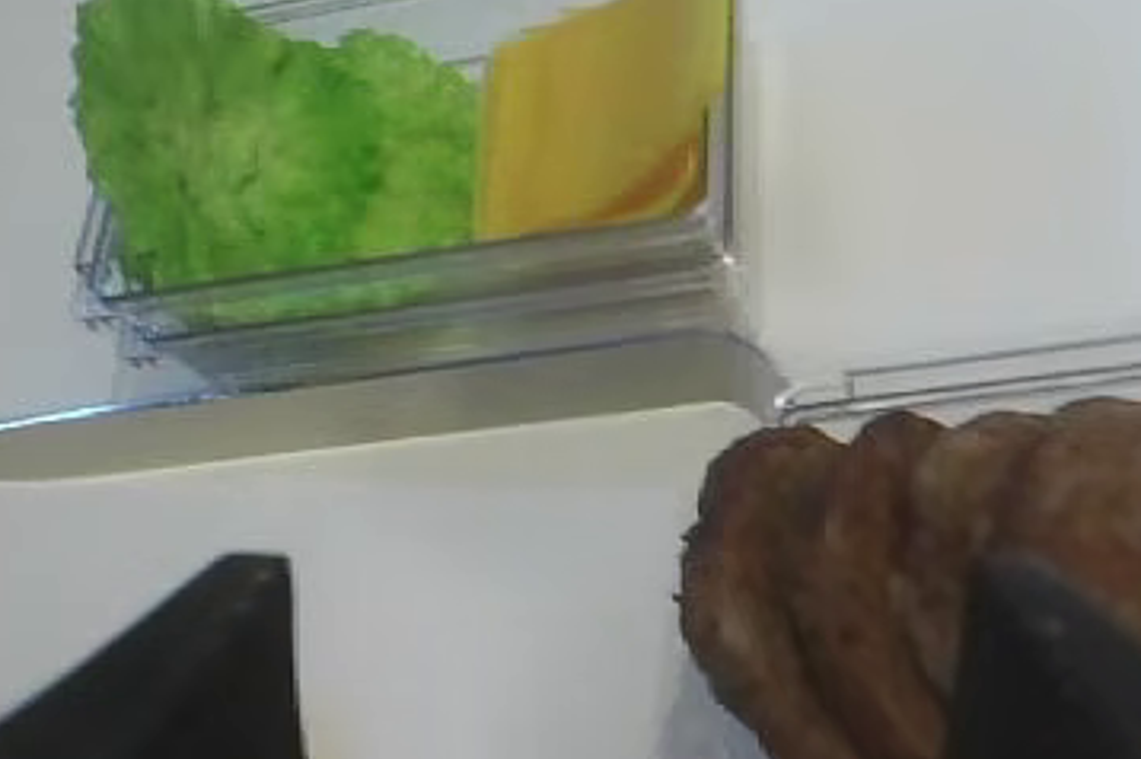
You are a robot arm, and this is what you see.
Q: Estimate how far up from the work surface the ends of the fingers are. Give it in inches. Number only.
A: 10.8
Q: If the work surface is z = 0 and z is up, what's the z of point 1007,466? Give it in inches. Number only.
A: 2.3
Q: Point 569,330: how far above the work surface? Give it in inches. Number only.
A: 1.0
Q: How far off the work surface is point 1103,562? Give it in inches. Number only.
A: 2.2
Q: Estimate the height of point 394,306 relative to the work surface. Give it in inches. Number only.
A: 1.9
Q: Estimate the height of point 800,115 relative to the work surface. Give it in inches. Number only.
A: 0.0
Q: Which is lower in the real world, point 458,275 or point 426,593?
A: point 426,593
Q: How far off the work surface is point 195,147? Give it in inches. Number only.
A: 2.5
